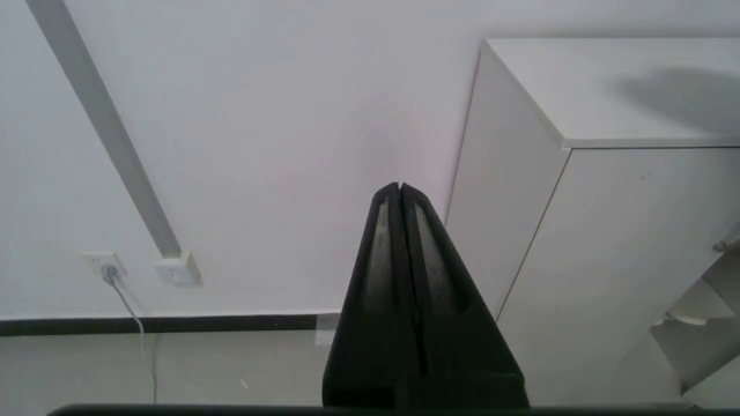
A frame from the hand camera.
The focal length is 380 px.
Prompt: Estimate how far from the lens the point at (318,155) is. No need to be exact.
Response: 59 centimeters

Prompt: Please tell me the depth of the point at (622,103) as seen from the camera. No need to be exact.
Response: 33 centimeters

Prompt: What's the depth to the point at (594,56)? No need to be exact.
Response: 41 centimeters

Prompt: I'm checking: the point at (170,45) further than 89 centimeters from the camera? Return a boolean.
Response: False

Prompt: Going by depth from the camera, is the point at (604,266) the nearer one relative to the point at (689,19)? Return a boolean.
Response: True

Prompt: What depth would a depth sensor at the camera report for the point at (698,326)? No need to be exact.
Response: 68 centimeters

